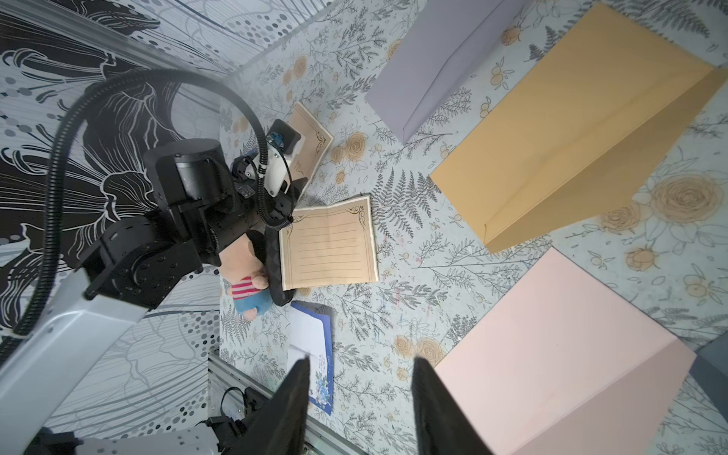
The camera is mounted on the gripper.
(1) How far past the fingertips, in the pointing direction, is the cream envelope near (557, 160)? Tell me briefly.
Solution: About 0.205 m, forward only.
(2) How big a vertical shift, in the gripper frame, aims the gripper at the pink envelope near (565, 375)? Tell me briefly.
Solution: Estimate: 0.155 m down.
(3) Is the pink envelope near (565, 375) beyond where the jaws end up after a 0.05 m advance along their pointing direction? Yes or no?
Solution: Yes
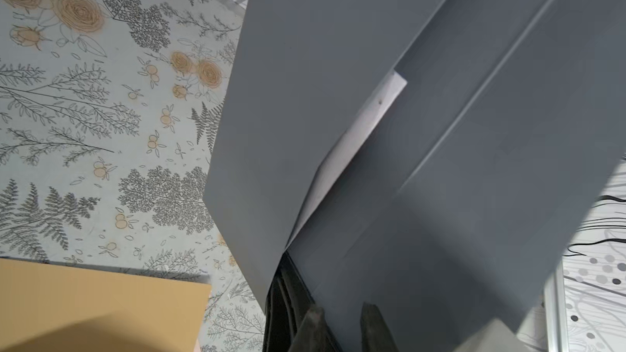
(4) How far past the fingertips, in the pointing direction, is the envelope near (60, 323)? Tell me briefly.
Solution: About 0.104 m, forward only.
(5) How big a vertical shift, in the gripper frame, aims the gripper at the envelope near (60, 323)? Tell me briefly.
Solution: Estimate: 0.156 m down.
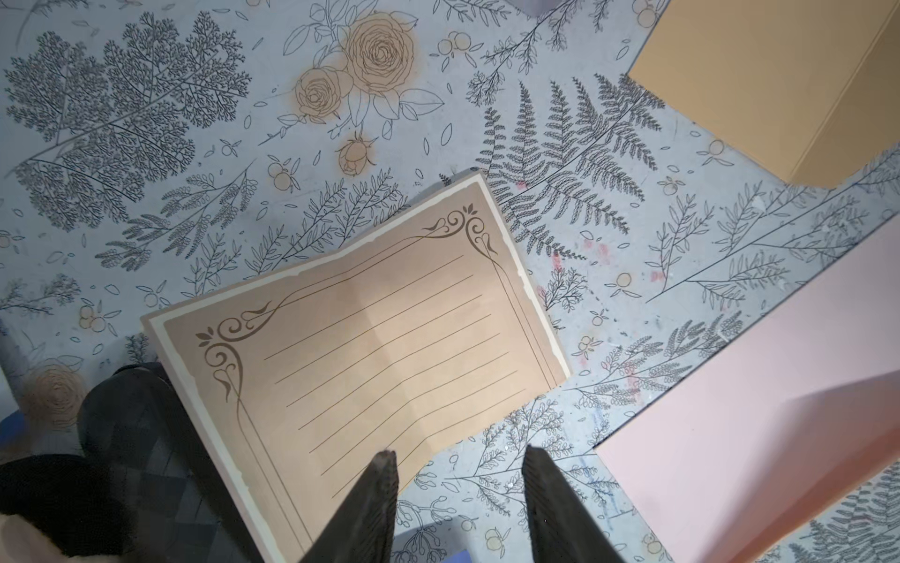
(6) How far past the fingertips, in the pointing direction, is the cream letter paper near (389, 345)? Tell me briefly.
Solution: About 0.094 m, forward only.
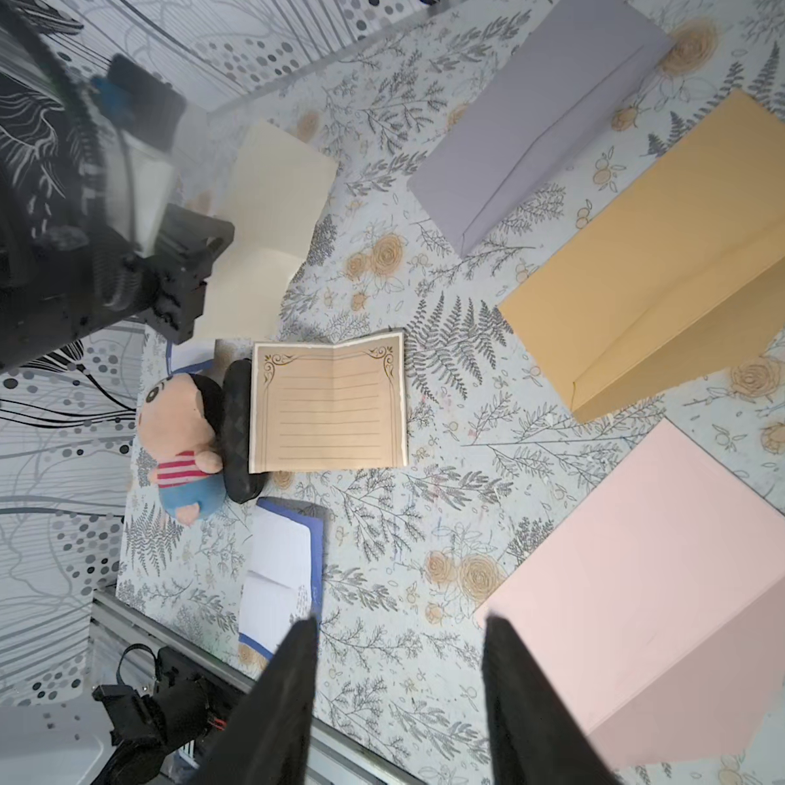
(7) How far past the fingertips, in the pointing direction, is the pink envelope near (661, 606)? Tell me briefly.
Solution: About 0.156 m, forward only.
